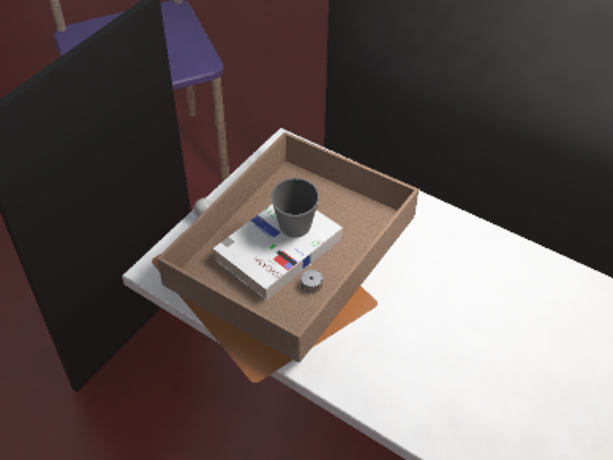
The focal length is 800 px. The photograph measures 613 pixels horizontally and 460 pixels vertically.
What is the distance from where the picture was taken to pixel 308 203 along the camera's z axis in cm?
147.8

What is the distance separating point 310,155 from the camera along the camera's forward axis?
1612 millimetres

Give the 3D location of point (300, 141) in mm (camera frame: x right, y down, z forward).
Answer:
(-12, -175, 1601)

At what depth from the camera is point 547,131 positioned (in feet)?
5.237

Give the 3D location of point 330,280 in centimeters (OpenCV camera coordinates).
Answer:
(4.3, 9.1, 145.5)

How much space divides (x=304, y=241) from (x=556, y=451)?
547mm

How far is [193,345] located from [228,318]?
0.876 m

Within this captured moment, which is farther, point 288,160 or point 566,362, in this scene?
point 288,160

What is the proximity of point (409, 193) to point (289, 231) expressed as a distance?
241mm

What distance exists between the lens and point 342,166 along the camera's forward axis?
1.580 metres

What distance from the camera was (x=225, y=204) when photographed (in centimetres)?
151.6

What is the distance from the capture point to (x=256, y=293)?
1434 millimetres

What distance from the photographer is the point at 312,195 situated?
145.7cm

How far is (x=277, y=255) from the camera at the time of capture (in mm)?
1451

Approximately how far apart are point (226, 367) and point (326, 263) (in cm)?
80.3
